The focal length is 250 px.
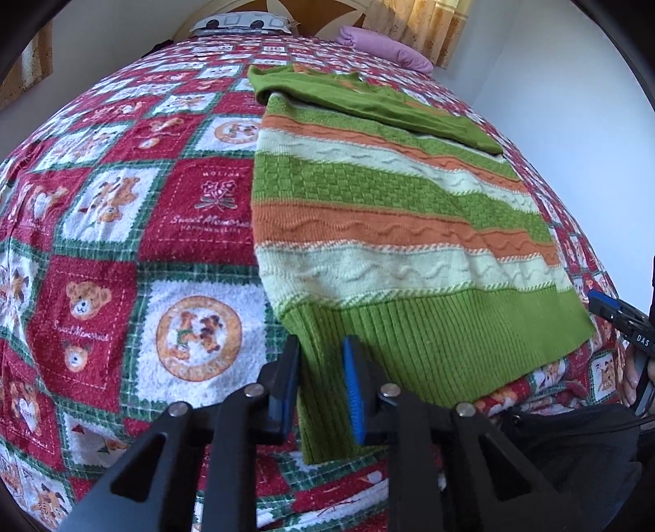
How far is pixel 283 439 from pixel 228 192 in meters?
0.151

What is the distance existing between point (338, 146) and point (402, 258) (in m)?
0.122

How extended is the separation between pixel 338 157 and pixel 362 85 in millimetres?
333

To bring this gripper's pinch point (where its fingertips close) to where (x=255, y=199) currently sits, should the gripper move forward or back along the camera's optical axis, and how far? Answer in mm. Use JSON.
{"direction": "forward", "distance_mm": 20}

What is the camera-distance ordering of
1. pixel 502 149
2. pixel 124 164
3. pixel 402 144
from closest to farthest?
pixel 124 164, pixel 402 144, pixel 502 149

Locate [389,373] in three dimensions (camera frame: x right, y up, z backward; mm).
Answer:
(35, -47, -116)

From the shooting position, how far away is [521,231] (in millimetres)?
210

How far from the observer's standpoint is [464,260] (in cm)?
17.0

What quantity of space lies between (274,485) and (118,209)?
198 mm

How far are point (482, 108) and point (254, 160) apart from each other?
2.531m

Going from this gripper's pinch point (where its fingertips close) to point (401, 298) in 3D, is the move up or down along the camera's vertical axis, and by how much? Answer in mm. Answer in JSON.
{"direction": "up", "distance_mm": 23}

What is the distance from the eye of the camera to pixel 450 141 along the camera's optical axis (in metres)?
0.300

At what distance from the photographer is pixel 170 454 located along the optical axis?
0.045 metres

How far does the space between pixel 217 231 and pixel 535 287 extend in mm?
292

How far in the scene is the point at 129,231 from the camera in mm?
127

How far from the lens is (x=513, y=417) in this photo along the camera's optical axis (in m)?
0.112

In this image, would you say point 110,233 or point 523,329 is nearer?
point 110,233

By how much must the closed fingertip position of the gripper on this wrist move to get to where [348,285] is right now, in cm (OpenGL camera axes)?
(1.6, 3.1, -0.5)

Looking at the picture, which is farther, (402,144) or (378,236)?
(402,144)

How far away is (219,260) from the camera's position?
0.136m

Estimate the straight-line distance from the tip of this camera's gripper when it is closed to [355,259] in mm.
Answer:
53

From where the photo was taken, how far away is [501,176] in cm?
28.3

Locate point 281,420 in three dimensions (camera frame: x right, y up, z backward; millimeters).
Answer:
(-12, -43, -67)

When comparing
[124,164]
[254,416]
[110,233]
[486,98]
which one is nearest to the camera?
[254,416]

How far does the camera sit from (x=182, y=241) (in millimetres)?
132

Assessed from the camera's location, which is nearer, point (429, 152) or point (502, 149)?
point (429, 152)

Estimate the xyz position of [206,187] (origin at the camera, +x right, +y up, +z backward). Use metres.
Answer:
(-0.079, 0.064, -0.155)
